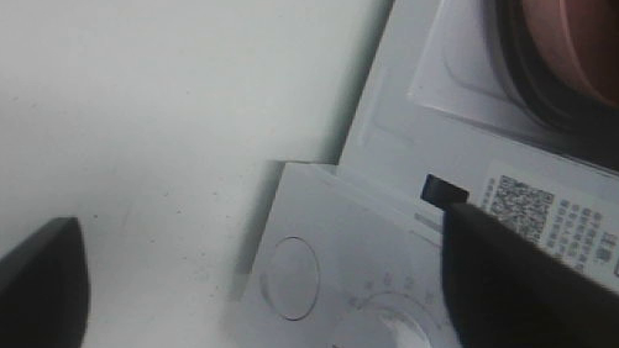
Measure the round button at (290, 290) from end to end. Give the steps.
Real size ≈ 3.5 cm
Opposite edges: (290, 237), (290, 320)
Size in pixels = 320 - 237 = 83 px
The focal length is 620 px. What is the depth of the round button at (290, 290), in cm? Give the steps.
Distance = focal length * real size / size in pixels = 620 * 3.5 / 83 = 26.1 cm
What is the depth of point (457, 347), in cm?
21.0
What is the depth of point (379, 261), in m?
0.242
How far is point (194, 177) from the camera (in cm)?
28.6
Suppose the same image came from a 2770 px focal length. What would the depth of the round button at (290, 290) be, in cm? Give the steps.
Distance = focal length * real size / size in pixels = 2770 * 3.5 / 83 = 116.8 cm
